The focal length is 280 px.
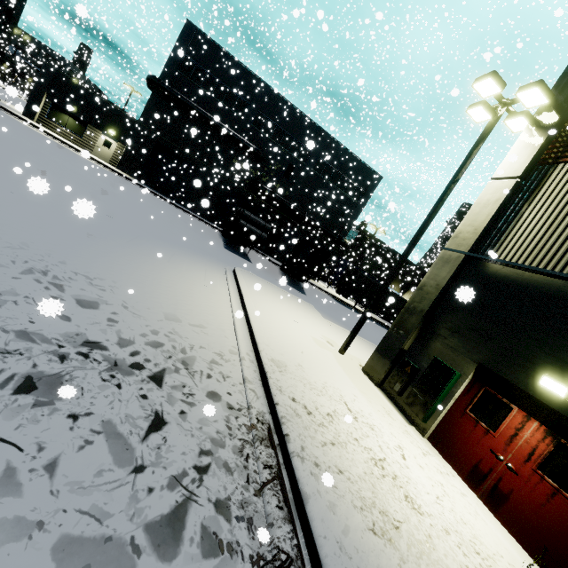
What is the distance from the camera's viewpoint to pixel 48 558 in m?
1.99

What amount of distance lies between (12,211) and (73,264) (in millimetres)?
2508

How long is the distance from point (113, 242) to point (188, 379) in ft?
20.1

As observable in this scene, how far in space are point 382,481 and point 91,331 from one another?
5129 mm

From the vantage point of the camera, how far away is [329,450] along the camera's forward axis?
4488mm

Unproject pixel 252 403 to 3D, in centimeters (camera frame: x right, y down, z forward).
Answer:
(-54, 204, 486)

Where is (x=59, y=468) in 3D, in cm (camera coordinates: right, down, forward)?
(-198, 162, 250)

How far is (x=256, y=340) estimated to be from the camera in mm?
7004

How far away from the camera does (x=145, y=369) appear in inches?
168

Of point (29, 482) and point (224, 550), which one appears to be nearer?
point (29, 482)

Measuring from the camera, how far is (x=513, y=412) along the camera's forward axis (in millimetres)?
5992

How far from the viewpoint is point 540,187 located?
7645mm

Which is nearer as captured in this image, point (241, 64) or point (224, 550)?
point (224, 550)

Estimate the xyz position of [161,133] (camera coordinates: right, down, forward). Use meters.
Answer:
(-11.99, -14.78, 27.91)

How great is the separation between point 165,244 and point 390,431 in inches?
416

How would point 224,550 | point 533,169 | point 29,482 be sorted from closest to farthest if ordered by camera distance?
point 29,482 → point 224,550 → point 533,169

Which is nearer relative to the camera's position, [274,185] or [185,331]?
[185,331]

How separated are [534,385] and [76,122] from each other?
33776mm

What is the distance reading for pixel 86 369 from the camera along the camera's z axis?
366 centimetres

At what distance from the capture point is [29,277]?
4.78 meters

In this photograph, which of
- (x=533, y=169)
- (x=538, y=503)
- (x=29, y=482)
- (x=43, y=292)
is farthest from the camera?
(x=533, y=169)

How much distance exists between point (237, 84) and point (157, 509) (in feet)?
111

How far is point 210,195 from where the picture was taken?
1194 inches
